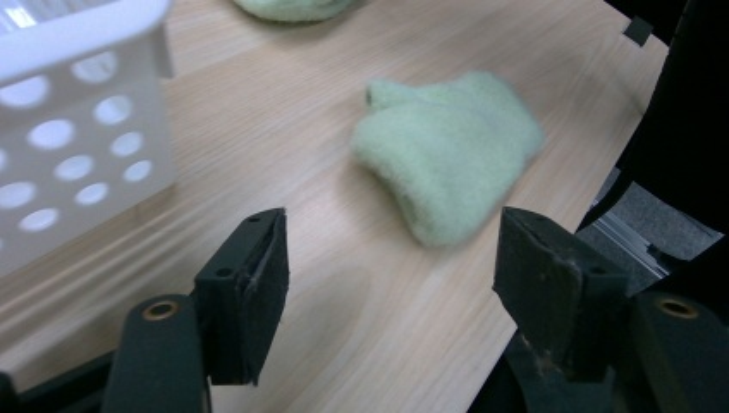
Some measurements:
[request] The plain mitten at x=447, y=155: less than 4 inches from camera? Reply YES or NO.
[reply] NO
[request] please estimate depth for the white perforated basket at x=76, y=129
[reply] Roughly 3.7 inches from the viewpoint.
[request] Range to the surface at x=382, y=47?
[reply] 9.1 inches or so.
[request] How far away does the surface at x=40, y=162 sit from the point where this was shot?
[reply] 3.7 inches.
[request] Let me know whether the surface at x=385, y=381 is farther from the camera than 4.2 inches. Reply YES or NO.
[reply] YES
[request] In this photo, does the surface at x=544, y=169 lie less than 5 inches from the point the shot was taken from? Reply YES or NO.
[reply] NO
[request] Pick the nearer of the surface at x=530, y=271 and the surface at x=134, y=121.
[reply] The closer one is the surface at x=530, y=271.
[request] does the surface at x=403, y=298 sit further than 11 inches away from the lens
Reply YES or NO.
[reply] NO
